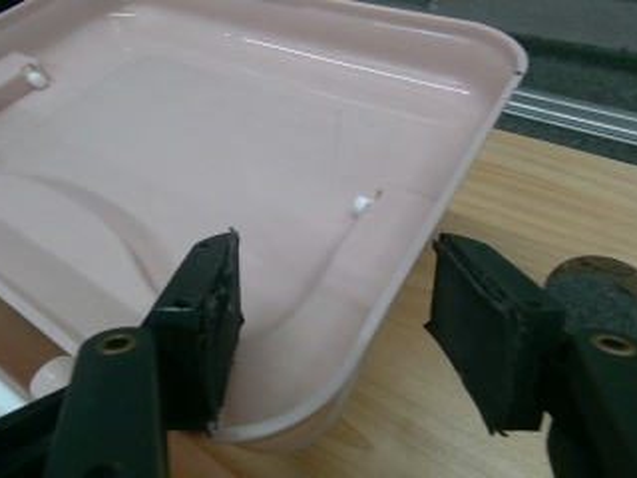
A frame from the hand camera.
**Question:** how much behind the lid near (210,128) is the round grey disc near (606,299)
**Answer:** 30 mm

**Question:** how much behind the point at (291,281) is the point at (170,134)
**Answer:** 53 mm

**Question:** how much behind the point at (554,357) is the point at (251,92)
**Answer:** 108 mm

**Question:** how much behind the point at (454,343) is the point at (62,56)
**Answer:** 114 mm

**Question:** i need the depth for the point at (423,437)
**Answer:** 178 mm

